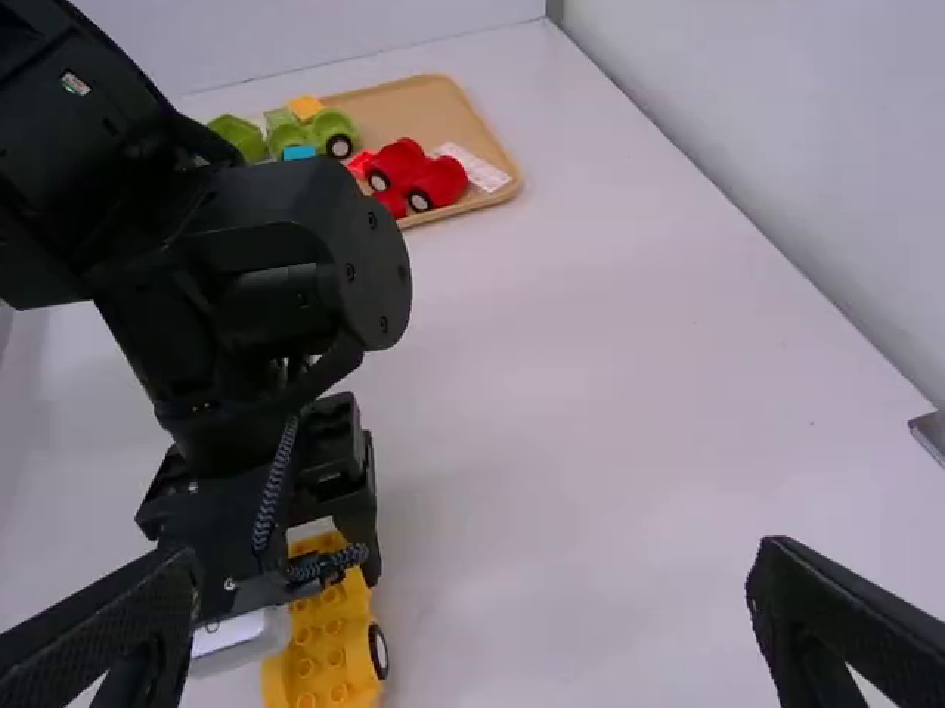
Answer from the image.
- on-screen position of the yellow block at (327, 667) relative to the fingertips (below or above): Below.
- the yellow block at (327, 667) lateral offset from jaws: Left by 0.076 m.
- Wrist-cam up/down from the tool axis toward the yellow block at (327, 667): Down.
